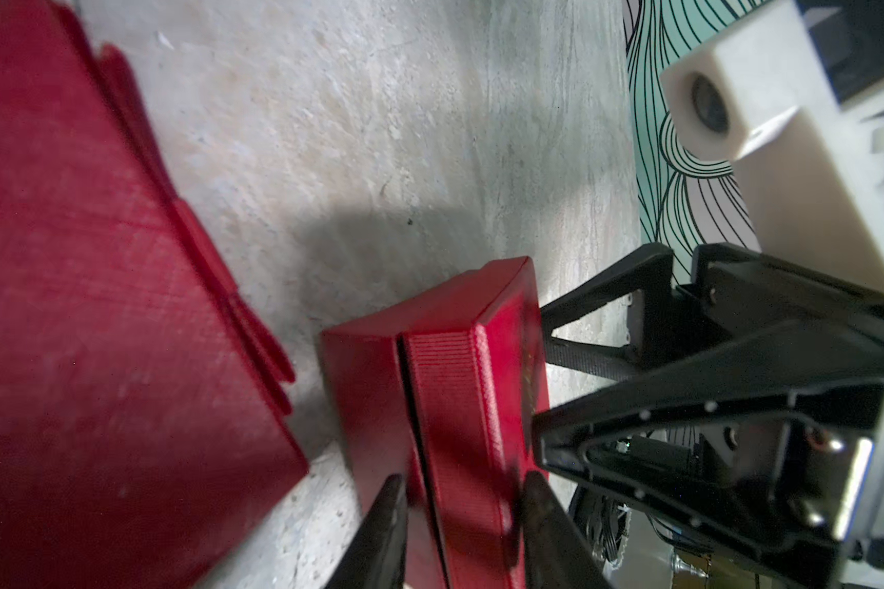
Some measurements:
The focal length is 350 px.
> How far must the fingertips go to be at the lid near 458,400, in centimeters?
Distance is 3.1 centimeters.
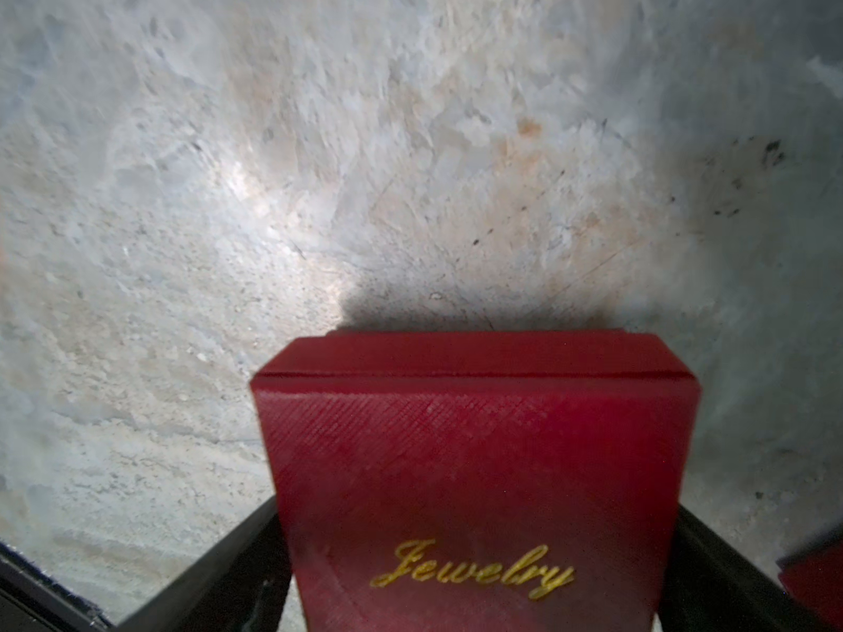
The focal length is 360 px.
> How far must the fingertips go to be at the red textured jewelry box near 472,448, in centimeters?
Distance is 3.5 centimeters.
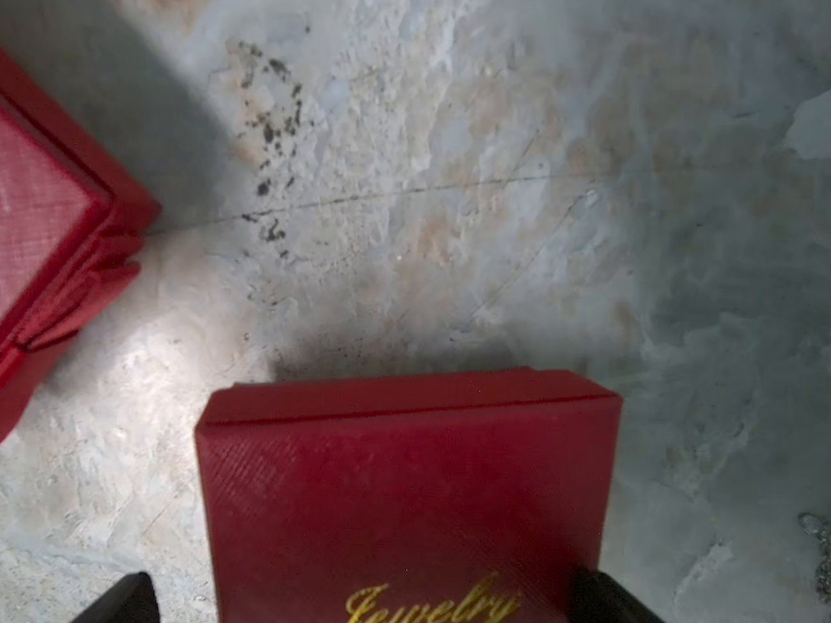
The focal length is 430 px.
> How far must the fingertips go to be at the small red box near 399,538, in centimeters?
Distance is 1.9 centimeters.
